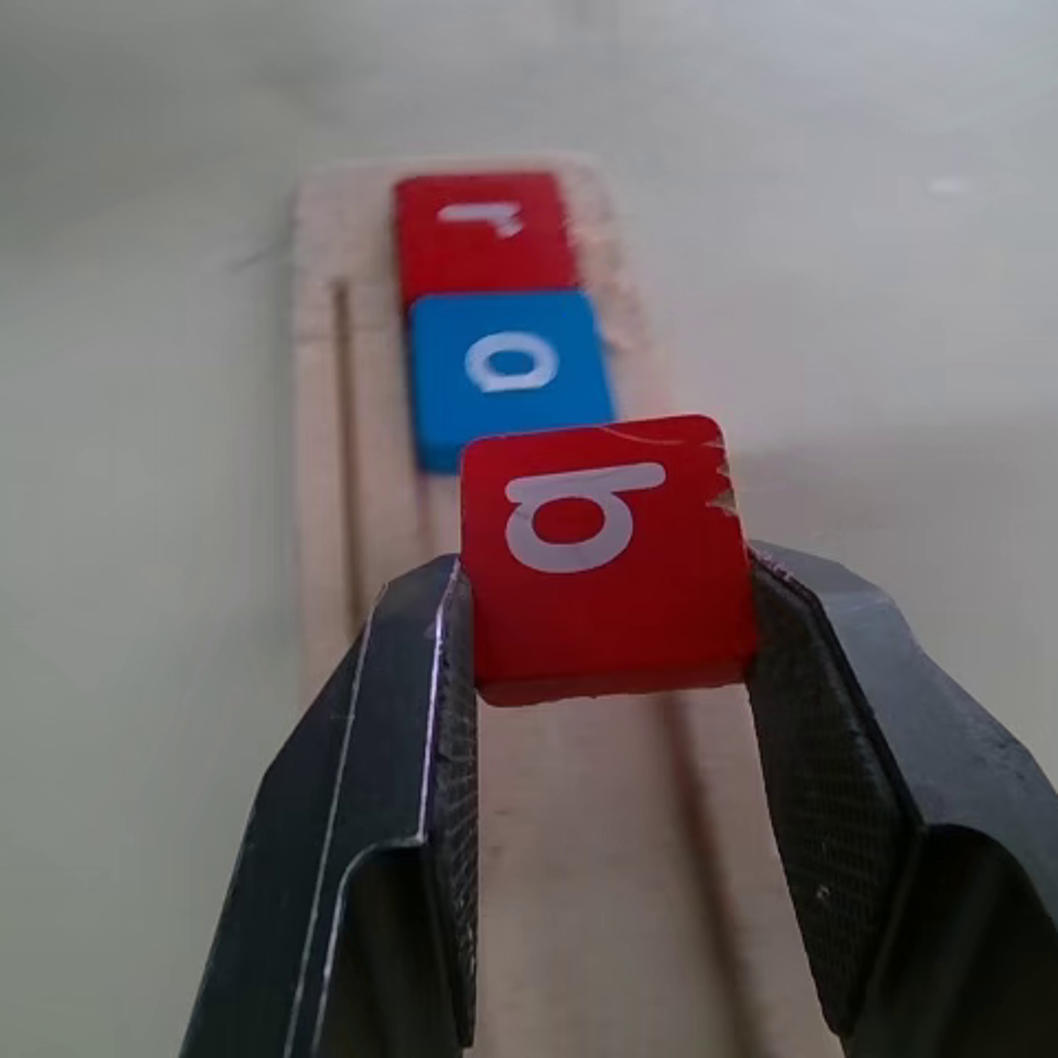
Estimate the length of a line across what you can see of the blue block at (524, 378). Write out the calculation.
Real size ≈ 3.2 cm
Endpoints: (414, 385), (605, 373)
Size in pixels = √((605 - 414)² + (385 - 373)²) = 191 px
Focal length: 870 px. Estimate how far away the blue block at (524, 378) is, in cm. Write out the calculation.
Depth = focal length · real size / size in pixels = 870 · 3.2 / 191 = 14.6 cm
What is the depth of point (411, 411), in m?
0.144
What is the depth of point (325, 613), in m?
0.126
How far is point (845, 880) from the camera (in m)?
0.067
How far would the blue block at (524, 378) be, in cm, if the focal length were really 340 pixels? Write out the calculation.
Depth = focal length · real size / size in pixels = 340 · 3.2 / 191 = 5.7 cm
